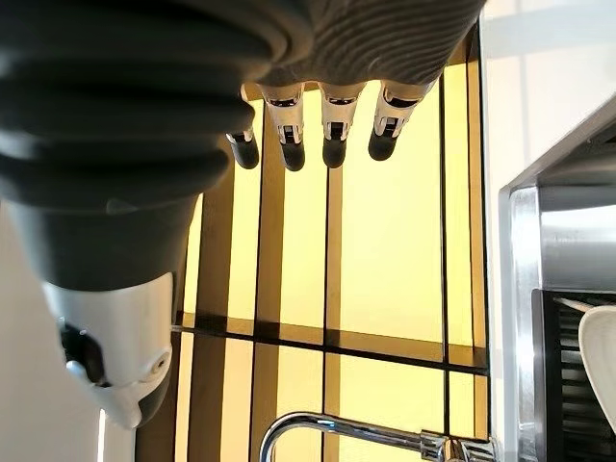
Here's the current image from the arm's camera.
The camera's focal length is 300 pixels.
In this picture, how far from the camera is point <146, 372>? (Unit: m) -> About 0.073 m.
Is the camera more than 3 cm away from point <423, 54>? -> yep
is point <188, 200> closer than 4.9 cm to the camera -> nope
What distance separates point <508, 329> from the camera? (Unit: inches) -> 16.9 in from the camera.
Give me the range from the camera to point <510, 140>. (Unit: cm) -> 51.5 cm.
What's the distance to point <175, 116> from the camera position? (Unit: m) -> It's 0.051 m away.
